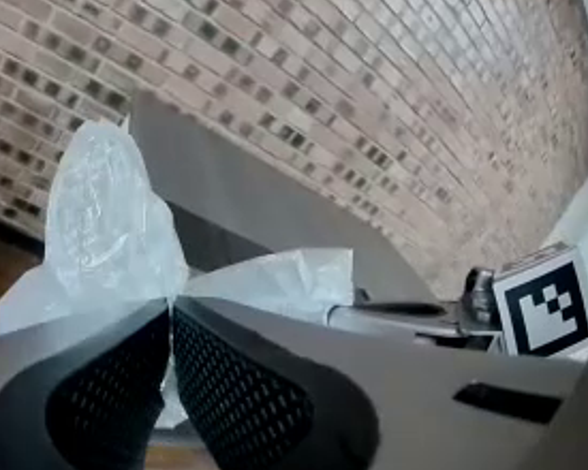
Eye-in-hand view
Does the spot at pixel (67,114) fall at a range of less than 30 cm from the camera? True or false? False.
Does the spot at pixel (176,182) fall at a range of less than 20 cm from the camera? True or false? False.
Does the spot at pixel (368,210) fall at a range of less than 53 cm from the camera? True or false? False.
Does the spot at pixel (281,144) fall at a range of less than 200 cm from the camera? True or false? True.
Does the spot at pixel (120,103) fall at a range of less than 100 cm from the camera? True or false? True.
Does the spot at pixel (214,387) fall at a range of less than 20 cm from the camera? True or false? True.
